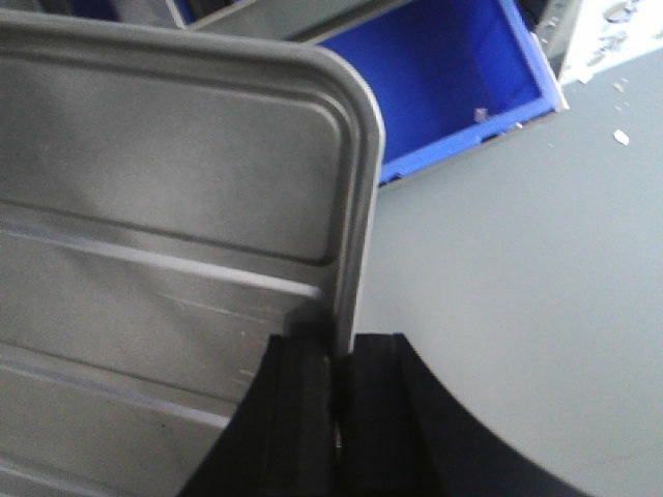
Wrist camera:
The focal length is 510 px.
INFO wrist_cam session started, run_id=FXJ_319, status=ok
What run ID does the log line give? The run ID is FXJ_319.
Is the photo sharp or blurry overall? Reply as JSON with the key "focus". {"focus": "blurry"}
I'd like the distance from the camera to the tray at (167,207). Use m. 0.127 meters
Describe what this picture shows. A grey, ribbed, tray-like object with a rounded raised rim fills the left side, with a dark gripper-like shape at the bottom, a blue open container at the top and a plain grey surface with a few small pale bits on the right.
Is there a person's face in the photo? No, there is no face in the photo.
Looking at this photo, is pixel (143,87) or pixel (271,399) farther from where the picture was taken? pixel (143,87)
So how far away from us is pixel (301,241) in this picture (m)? 0.123 meters
